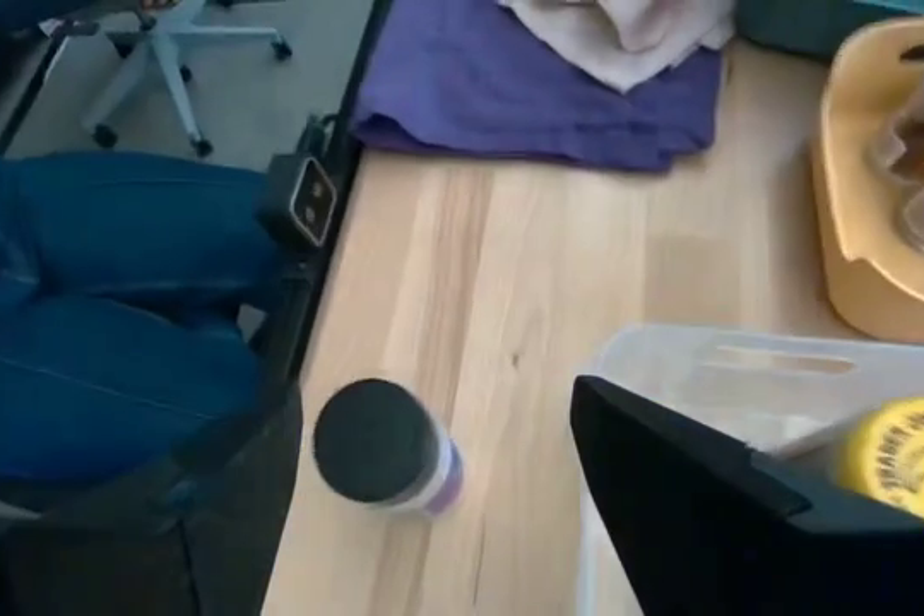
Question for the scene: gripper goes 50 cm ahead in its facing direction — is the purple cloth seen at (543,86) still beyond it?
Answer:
no
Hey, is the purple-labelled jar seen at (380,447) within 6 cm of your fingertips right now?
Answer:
no
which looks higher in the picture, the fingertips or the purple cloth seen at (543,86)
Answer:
the purple cloth seen at (543,86)
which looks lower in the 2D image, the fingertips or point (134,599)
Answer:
point (134,599)
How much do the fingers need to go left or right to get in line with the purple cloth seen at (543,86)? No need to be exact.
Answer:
right: 4 in
